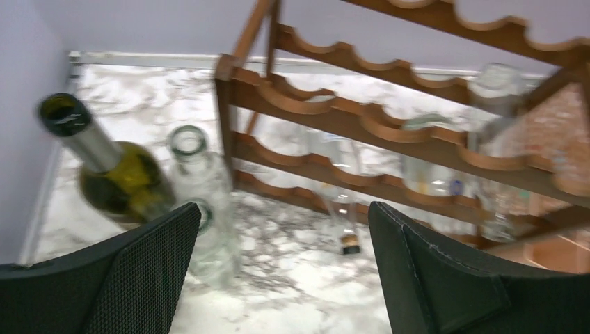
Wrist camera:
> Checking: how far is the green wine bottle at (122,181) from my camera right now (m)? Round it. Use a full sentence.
The depth of the green wine bottle at (122,181) is 0.27 metres.
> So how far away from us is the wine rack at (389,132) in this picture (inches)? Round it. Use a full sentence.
Measured from the camera, the wine rack at (389,132) is 11 inches away.
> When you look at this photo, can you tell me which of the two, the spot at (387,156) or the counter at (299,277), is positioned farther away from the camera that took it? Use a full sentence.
Comparing how far the spot at (387,156) and the counter at (299,277) are from the camera, the farther is the spot at (387,156).
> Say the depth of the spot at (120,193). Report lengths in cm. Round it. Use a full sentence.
From where the picture was taken, the spot at (120,193) is about 27 centimetres away.
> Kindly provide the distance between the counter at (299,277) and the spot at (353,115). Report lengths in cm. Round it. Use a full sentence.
The vector from the counter at (299,277) to the spot at (353,115) has a length of 28 centimetres.
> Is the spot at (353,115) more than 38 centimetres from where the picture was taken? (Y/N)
N
